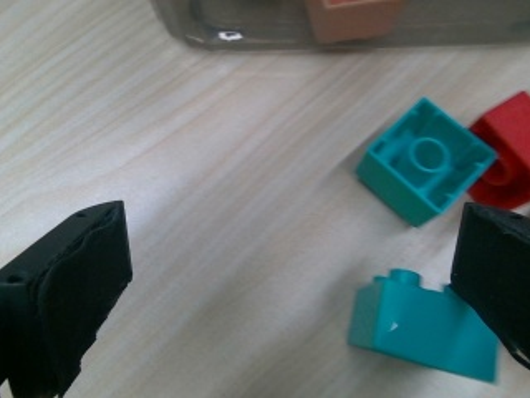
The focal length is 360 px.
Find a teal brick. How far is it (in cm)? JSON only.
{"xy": [423, 327], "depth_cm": 10.3}
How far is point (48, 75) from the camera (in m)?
0.16
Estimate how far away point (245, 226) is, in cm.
13.7
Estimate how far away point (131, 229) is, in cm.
13.7
